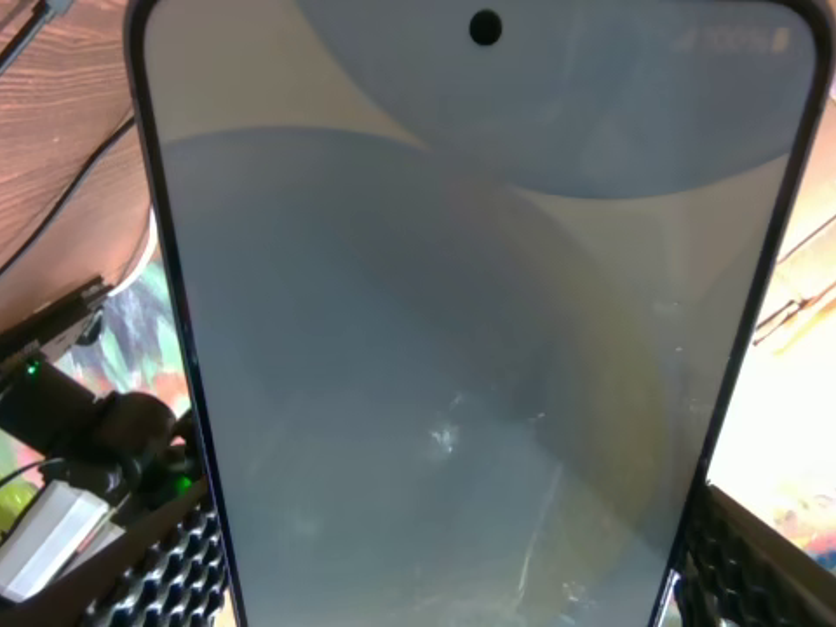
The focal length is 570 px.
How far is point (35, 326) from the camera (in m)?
0.491
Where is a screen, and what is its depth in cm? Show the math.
Location: (471, 349)
Opposite edges: (175, 313), (756, 313)
Span in pixels = 756 - 175 = 581 px
True span ≈ 7.7 cm
Depth = focal length × true span / span in pixels = 570 × 7.7 / 581 = 7.6 cm
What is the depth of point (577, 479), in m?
0.086
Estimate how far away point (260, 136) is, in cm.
6.6
